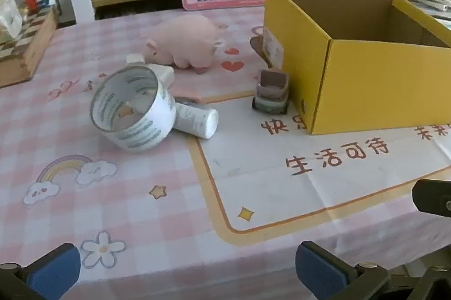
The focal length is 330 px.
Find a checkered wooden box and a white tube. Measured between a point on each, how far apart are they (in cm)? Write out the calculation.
Checkered wooden box: at (8, 59), depth ≈ 46.0 cm
White tube: at (197, 121), depth ≈ 34.1 cm
Difference in the image plane ≈ 32.6 cm
Depth difference = 46.0 - 34.1 = 11.9 cm
Distance = √(difference in the image plane² + depth difference²) = √(32.6² + 11.9²) = 34.7 cm
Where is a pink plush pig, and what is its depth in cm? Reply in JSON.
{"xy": [185, 46], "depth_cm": 43.8}
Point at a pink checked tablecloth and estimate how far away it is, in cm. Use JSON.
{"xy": [9, 151], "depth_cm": 36.8}
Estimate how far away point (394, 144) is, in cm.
33.9
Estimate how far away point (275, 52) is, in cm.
43.6
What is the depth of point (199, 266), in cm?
25.7
